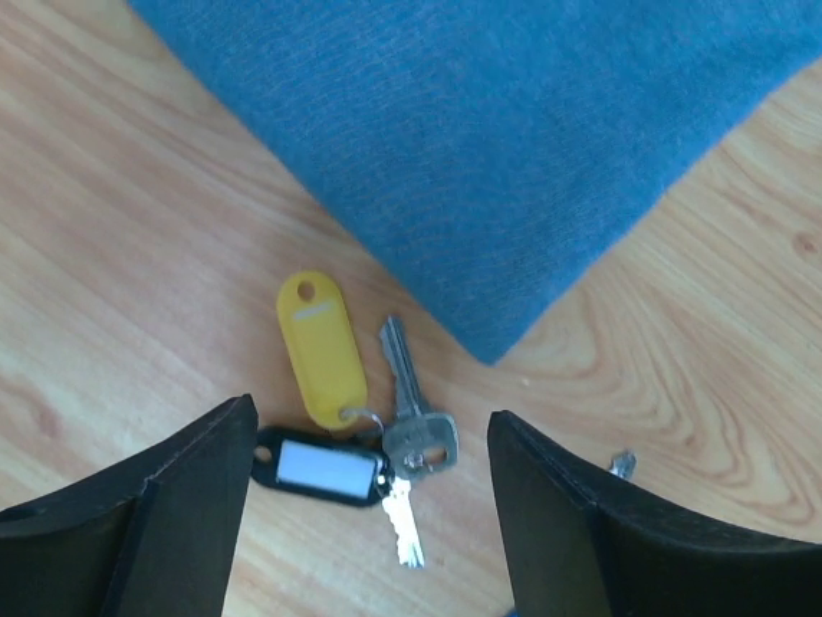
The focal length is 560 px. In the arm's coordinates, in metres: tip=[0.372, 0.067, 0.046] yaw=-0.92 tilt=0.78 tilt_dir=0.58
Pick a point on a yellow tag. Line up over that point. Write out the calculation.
Yellow tag: at (322, 347)
Spot straight below the gripper: (363, 401)
Error right in the image ≈ -0.013 m
Error up in the image ≈ 0.016 m
Image right, in the arm's axes = (cos(yaw), sin(yaw)) = (cos(-0.92), sin(-0.92)) = (0.606, -0.796)
Image up, in the arm's axes = (-sin(yaw), cos(yaw)) = (0.796, 0.606)
Move = error right × image right + error up × image up = -0.013 × (0.606, -0.796) + 0.016 × (0.796, 0.606) = (0.005, 0.020) m
Target = tip + move = (0.372, 0.067) + (0.005, 0.020) = (0.377, 0.087) m
Length of the move = √(0.005² + 0.020²) = 0.021 m
Lined up to begin with (within 0.02 m)? 0.021 ≥ 0.02, so no
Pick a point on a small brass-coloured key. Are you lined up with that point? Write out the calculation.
Small brass-coloured key: at (401, 525)
Spot straight below the gripper: (363, 401)
Error right in the image ≈ 0.014 m
Error up in the image ≈ -0.044 m
Image right, in the arm's axes = (cos(yaw), sin(yaw)) = (cos(-0.92), sin(-0.92)) = (0.606, -0.796)
Image up, in the arm's axes = (-sin(yaw), cos(yaw)) = (0.796, 0.606)
Move = error right × image right + error up × image up = 0.014 × (0.606, -0.796) + (-0.044) × (0.796, 0.606) = (-0.027, -0.038) m
Target = tip + move = (0.372, 0.067) + (-0.027, -0.038) = (0.345, 0.029) m
Length of the move = √((-0.027)² + (-0.038)²) = 0.047 m
Lined up (within 0.02 m)? 0.047 ≥ 0.02, so no
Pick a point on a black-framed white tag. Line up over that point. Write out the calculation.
Black-framed white tag: at (319, 471)
Spot straight below the gripper: (363, 401)
Error right in the image ≈ -0.014 m
Error up in the image ≈ -0.023 m
Image right, in the arm's axes = (cos(yaw), sin(yaw)) = (cos(-0.92), sin(-0.92)) = (0.606, -0.796)
Image up, in the arm's axes = (-sin(yaw), cos(yaw)) = (0.796, 0.606)
Move = error right × image right + error up × image up = -0.014 × (0.606, -0.796) + (-0.023) × (0.796, 0.606) = (-0.027, -0.003) m
Target = tip + move = (0.372, 0.067) + (-0.027, -0.003) = (0.345, 0.064) m
Length of the move = √((-0.027)² + (-0.003)²) = 0.027 m
Lined up to begin with (within 0.02 m)? 0.027 ≥ 0.02, so no
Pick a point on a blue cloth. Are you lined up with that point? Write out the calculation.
Blue cloth: at (520, 143)
Spot straight below the gripper: (363, 401)
Error right in the image ≈ 0.040 m
Error up in the image ≈ 0.075 m
Image right, in the arm's axes = (cos(yaw), sin(yaw)) = (cos(-0.92), sin(-0.92)) = (0.606, -0.796)
Image up, in the arm's axes = (-sin(yaw), cos(yaw)) = (0.796, 0.606)
Move = error right × image right + error up × image up = 0.040 × (0.606, -0.796) + 0.075 × (0.796, 0.606) = (0.084, 0.014) m
Target = tip + move = (0.372, 0.067) + (0.084, 0.014) = (0.456, 0.081) m
Length of the move = √(0.084² + 0.014²) = 0.085 m
Lined up (within 0.02 m)? 0.085 ≥ 0.02, so no
